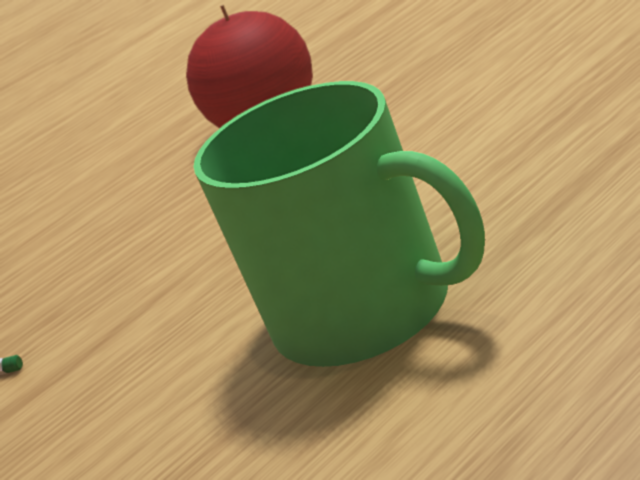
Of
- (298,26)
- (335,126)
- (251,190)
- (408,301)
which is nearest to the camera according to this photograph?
(251,190)

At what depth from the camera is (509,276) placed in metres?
0.49

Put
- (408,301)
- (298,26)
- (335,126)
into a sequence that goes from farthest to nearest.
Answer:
1. (298,26)
2. (335,126)
3. (408,301)

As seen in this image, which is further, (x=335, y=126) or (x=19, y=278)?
(x=19, y=278)

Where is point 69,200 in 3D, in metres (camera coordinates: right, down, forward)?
(-0.165, -0.026, 0.735)

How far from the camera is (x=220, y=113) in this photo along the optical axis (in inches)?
27.03

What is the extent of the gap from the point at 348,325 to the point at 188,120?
35.3cm

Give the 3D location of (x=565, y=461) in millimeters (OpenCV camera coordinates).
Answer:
(85, 77, 386)

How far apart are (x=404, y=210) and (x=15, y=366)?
228mm

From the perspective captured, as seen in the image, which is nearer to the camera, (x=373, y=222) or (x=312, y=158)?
(x=373, y=222)

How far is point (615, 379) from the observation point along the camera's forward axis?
0.41 meters

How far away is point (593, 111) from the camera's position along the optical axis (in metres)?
0.59

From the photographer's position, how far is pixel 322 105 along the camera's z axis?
19.81 inches

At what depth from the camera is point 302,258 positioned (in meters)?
0.45

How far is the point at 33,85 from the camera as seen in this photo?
0.98 metres

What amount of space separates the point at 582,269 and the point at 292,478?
153 millimetres

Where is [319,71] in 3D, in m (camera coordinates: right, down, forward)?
(0.000, -0.117, 0.774)

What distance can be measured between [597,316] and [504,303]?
0.04 meters

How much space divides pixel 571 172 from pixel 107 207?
0.30m

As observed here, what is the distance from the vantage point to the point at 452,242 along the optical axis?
1.739 feet

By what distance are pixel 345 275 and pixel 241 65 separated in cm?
25.2

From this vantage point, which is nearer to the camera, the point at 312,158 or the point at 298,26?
the point at 312,158

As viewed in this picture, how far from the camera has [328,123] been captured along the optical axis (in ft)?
1.67
